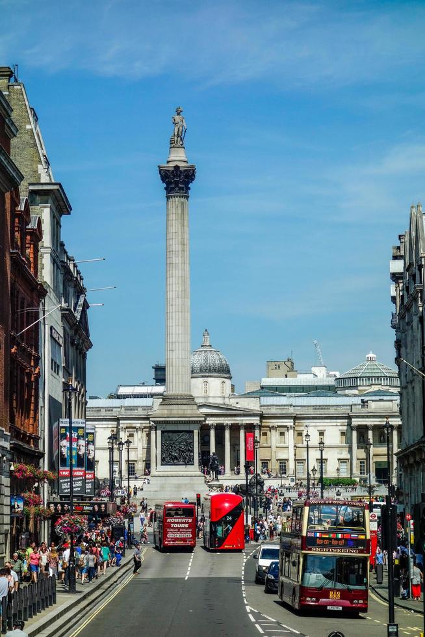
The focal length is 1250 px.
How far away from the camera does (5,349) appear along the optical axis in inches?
2069

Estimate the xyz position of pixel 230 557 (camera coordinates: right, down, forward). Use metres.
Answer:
(1.12, 15.03, 78.75)

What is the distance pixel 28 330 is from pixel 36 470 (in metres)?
8.13

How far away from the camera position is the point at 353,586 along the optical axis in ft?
144

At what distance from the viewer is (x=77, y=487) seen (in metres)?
73.3

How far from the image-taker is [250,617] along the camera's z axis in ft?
140

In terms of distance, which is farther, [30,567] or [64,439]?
[64,439]

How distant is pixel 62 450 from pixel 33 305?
28.3ft

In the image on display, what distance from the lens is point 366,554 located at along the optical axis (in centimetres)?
4306

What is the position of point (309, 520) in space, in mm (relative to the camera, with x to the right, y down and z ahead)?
(3348, 6977, 43125)

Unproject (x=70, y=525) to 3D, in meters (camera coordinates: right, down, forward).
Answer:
(-6.38, 9.30, 56.22)

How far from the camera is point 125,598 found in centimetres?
5069

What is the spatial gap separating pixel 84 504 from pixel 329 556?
3120 centimetres

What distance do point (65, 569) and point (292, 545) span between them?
603 inches

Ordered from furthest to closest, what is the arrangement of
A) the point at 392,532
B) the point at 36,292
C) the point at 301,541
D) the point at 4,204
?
the point at 36,292
the point at 4,204
the point at 301,541
the point at 392,532

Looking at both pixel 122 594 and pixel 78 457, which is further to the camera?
pixel 78 457

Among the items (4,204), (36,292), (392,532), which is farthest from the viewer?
(36,292)

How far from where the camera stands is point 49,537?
7700 centimetres

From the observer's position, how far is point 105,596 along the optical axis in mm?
52344

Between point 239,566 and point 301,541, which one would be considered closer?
point 301,541

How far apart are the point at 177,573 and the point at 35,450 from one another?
33.9 feet

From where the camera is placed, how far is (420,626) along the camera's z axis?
41.6 metres

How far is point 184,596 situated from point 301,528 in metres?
10.1
